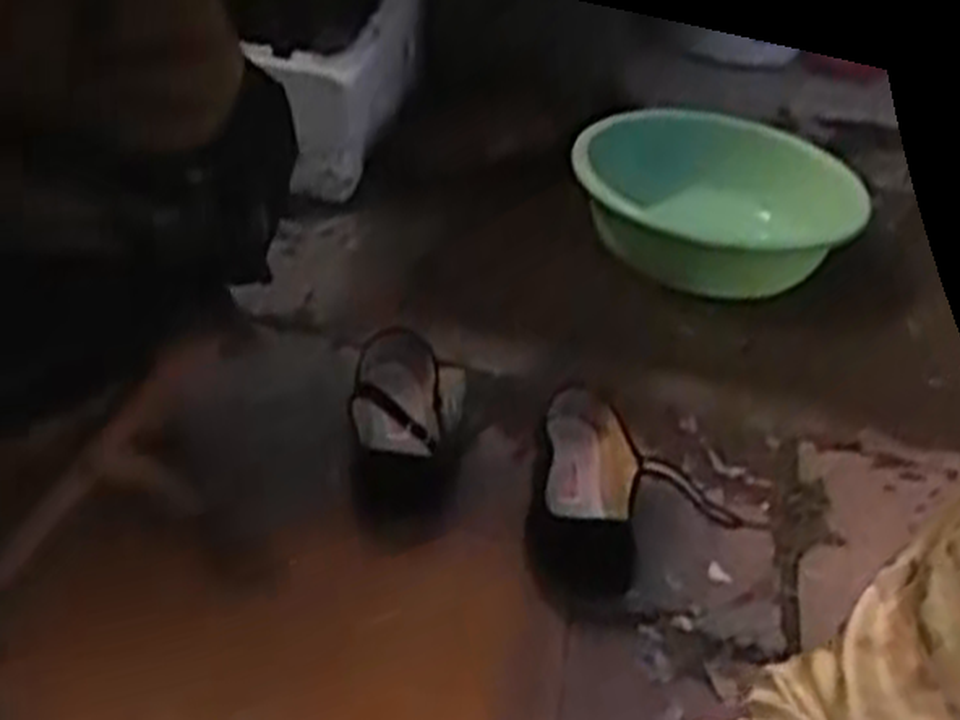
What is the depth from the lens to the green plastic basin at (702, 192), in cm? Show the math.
Edges: (570, 151), (870, 220)
True span across the view ≈ 37.6 cm
Apparent span = √((870 - 570)² + (220 - 151)²) = 308 px
Focal length ≈ 1250 px
Distance from the camera = focal length × true span / apparent span = 1250 × 37.6 / 308 = 152.6 cm
